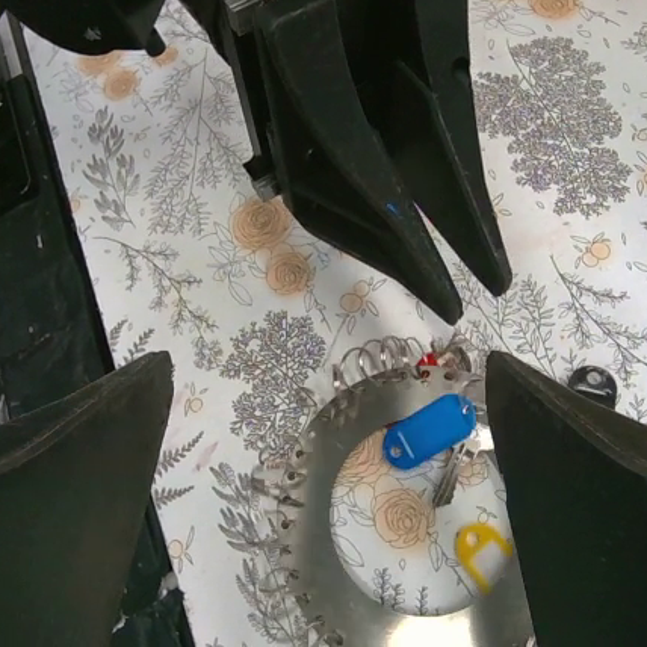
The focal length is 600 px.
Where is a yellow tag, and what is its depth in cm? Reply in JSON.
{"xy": [473, 537], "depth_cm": 27.1}
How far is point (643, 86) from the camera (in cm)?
34.6
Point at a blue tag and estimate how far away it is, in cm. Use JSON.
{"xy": [443, 424], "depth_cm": 27.6}
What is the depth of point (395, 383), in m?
0.307
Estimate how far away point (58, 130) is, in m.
0.434
